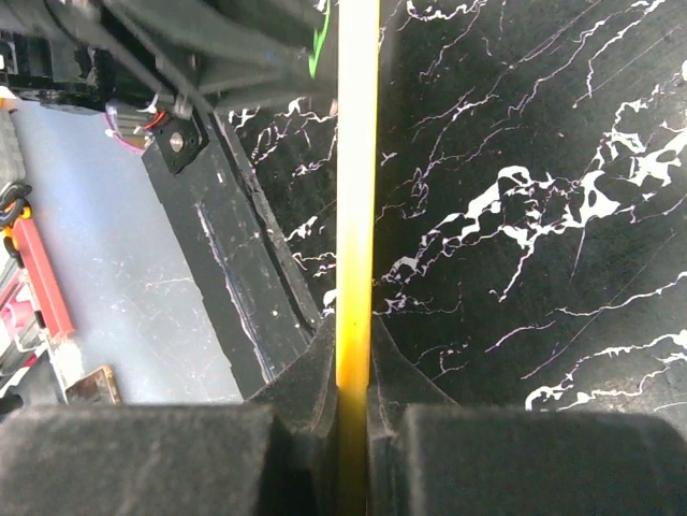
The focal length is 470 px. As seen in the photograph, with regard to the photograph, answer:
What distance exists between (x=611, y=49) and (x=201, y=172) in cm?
38.6

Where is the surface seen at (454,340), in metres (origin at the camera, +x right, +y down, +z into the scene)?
(0.083, 0.061, 0.342)

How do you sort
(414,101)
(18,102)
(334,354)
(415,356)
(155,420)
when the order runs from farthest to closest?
1. (18,102)
2. (415,356)
3. (414,101)
4. (334,354)
5. (155,420)

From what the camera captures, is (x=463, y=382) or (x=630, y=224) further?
(x=463, y=382)

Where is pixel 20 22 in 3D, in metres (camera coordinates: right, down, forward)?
(-0.165, -0.121, 0.243)

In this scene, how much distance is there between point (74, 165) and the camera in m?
0.664

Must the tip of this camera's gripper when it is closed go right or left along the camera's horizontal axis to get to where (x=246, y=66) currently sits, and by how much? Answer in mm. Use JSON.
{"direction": "left", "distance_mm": 46}

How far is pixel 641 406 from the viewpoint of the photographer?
272 mm

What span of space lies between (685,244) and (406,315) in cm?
18.9

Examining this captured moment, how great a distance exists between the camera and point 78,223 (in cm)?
68.0

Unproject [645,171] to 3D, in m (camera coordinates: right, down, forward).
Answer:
(0.171, -0.049, 0.255)

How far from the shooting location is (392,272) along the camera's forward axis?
36.7cm

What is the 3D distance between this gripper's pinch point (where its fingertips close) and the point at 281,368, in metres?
0.331

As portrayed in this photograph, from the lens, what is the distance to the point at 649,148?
25.3cm

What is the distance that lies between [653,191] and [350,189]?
0.809 feet

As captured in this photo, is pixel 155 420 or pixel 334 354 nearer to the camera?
pixel 155 420

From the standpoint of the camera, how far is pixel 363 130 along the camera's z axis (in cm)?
7.8

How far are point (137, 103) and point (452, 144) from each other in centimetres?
34.5

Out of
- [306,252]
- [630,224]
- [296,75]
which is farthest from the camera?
[306,252]

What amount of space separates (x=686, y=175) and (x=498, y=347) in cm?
15.4

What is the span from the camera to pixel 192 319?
0.540 meters

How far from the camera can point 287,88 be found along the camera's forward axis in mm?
254

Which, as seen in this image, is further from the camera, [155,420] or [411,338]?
[411,338]

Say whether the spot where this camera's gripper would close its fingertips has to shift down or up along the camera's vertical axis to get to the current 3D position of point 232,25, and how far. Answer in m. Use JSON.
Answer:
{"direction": "up", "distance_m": 0.125}

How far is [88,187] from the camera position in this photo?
648mm

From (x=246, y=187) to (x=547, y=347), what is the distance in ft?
1.002

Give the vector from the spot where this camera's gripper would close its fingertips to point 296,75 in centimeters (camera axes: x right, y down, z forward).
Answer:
(-2.1, -11.3, 9.1)
